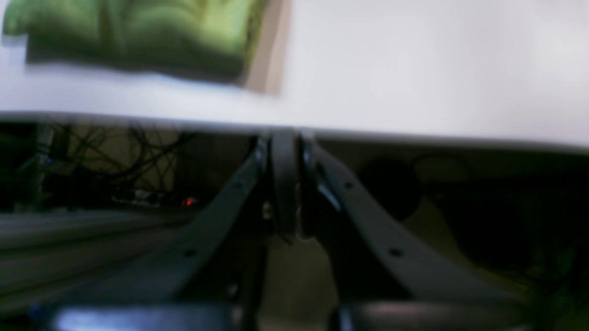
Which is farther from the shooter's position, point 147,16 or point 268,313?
point 268,313

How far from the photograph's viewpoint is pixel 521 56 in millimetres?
172

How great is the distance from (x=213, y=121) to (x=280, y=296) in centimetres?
83.6

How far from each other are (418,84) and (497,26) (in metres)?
0.072

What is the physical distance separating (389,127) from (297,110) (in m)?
0.064

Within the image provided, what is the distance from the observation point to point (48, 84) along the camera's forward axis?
0.621ft

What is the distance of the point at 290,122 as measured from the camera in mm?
174

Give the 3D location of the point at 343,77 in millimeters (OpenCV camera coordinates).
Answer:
(34, -62, 176)

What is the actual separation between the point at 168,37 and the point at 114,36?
41 millimetres

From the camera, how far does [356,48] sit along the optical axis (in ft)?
0.584

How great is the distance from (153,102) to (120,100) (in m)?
0.026

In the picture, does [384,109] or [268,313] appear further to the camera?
[268,313]

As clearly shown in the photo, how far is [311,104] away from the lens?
0.574 feet

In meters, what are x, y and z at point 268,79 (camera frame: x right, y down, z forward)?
(-0.019, -0.061, 0.179)

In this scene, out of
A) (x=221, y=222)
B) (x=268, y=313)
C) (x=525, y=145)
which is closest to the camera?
(x=221, y=222)

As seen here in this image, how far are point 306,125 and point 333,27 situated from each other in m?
0.075

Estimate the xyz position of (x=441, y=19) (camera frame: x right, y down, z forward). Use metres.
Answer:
(0.104, -0.104, 0.178)

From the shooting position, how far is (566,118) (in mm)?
164

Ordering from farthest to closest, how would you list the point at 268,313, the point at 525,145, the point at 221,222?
the point at 268,313, the point at 525,145, the point at 221,222

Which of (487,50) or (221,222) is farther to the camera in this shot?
(487,50)

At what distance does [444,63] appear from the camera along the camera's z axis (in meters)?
0.174

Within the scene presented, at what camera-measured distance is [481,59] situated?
6.82 inches

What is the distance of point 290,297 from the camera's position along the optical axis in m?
0.862
